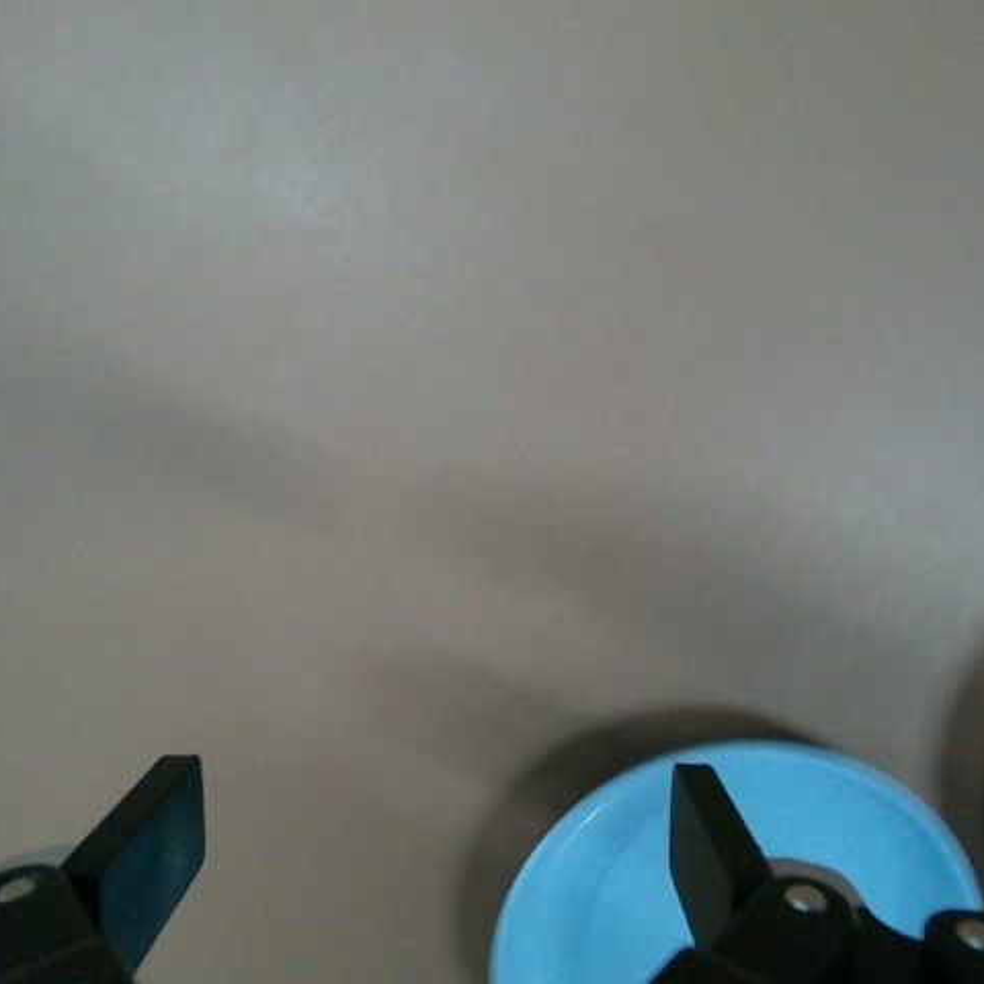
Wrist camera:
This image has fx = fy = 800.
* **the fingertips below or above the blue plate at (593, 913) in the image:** above
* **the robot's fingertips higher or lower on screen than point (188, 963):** higher
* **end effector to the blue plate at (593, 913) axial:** 160mm
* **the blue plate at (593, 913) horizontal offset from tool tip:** right: 55mm
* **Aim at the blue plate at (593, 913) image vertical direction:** down
